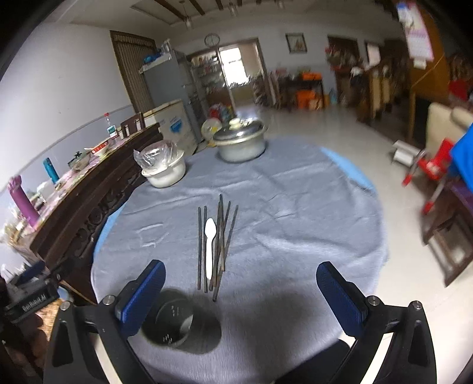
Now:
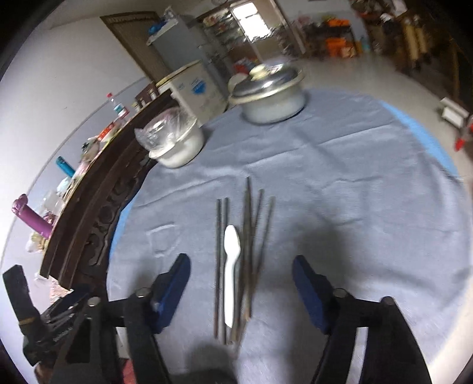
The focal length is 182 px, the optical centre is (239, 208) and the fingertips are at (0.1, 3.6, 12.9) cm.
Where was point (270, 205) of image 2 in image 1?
[235, 209]
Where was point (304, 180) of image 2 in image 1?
[258, 196]
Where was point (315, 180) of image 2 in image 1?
[265, 196]
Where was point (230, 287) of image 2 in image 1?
[209, 255]
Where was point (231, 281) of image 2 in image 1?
[210, 251]
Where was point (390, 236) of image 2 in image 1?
[313, 221]
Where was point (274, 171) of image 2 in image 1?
[238, 191]
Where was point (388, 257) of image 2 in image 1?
[311, 231]
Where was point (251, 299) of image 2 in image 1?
[224, 260]
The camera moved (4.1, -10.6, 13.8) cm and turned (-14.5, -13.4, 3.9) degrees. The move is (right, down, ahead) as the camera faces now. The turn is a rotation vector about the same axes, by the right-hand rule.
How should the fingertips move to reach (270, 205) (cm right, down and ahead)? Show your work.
Match in image 1: (235, 209)
Lens distortion: small
Corrected for the turn = (235, 209) rotated by (14.5, 13.4, -3.9) degrees = (277, 160)
Shift in y = 160 - 205 = -45 px
Pixels from centre = 160 - 208 = -48 px
Depth = (focal length × move down - pixels from centre × move ahead) / shift = (182 × (-10.6) - (-48) × 13.8) / (-45) = (-1929.2 - (-662.4)) / (-45) = -1266.8 / (-45) = 28.2 cm
Right of the camera = (x - centre x) × depth / focal length = (270 - 239) × 28.2 / 182 = 4.8 cm
Down from the camera = (y - centre y) × depth / focal length = (205 - 208) × 28.2 / 182 = -0.5 cm
Offset = (right, down, depth) - fingertips = (4.8, -0.5, 28.2) - (0.1, 3.6, 12.9) = (4.7, -4.1, 15.3) cm
If I closed now, would that point be between the fingertips? no
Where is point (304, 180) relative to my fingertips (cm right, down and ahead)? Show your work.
Match in image 1: (258, 196)
Lens distortion: small
Corrected for the turn = (258, 196) rotated by (14.5, 13.4, -3.9) degrees = (303, 143)
Shift in y = 143 - 180 = -37 px
Pixels from centre = 143 - 208 = -65 px
Depth = (focal length × move down - pixels from centre × move ahead) / shift = (182 × (-10.6) - (-65) × 13.8) / (-37) = (-1929.2 - (-897)) / (-37) = -1032.2 / (-37) = 27.9 cm
Right of the camera ≈ 10.5 cm
Down from the camera ≈ -4.5 cm
Offset = (right, down, depth) - fingertips = (10.5, -4.5, 27.9) - (0.1, 3.6, 12.9) = (10.4, -8.1, 15.0) cm
If I closed now, would that point be between the fingertips? no
